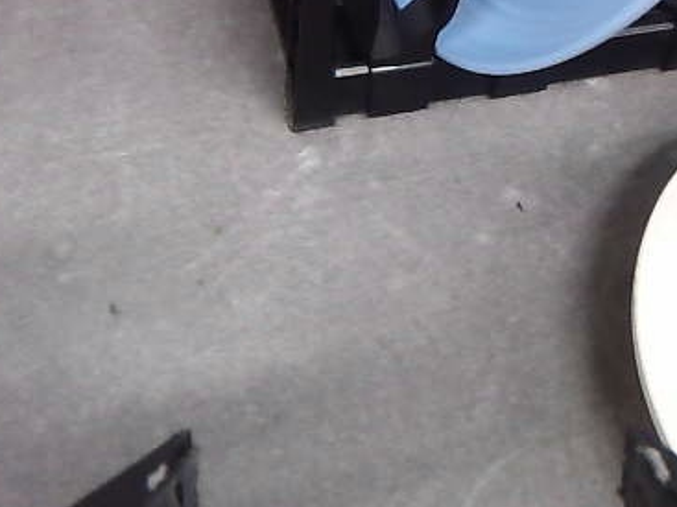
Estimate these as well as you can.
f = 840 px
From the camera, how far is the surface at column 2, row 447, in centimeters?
It's about 26.0 centimeters away.
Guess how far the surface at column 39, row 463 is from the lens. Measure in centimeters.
25.9 centimeters, roughly.
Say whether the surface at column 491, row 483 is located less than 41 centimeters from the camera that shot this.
Yes
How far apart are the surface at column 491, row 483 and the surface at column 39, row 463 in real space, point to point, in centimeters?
It's about 13.8 centimeters.
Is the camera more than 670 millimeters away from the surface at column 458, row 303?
No
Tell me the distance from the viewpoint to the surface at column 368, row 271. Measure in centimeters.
Around 29.5 centimeters.
